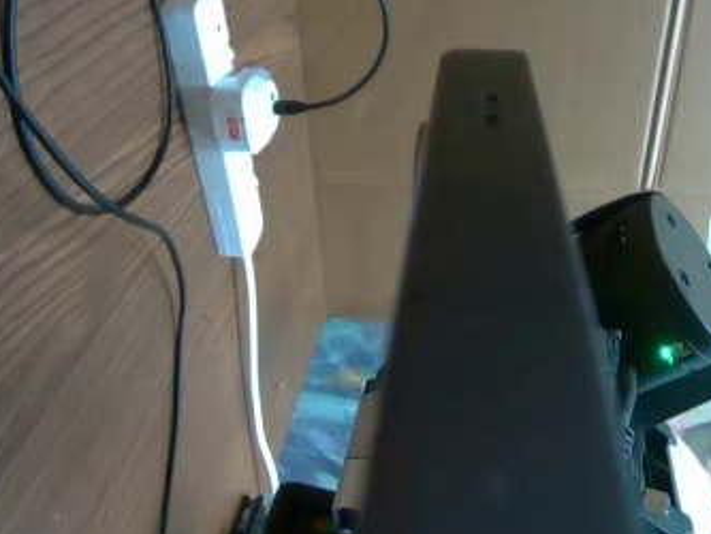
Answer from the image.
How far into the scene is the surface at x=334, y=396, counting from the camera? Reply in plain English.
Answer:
The surface at x=334, y=396 sits about 1131 millimeters away.
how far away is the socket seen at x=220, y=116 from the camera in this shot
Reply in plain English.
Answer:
The socket seen at x=220, y=116 sits about 504 millimeters away.
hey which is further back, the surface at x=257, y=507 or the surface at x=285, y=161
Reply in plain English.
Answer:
The surface at x=285, y=161, I'd say.
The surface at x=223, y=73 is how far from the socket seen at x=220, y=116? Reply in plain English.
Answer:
approx 38 millimeters
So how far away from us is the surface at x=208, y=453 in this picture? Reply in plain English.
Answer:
Close to 569 millimeters.
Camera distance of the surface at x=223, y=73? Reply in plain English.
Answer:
About 521 millimeters.
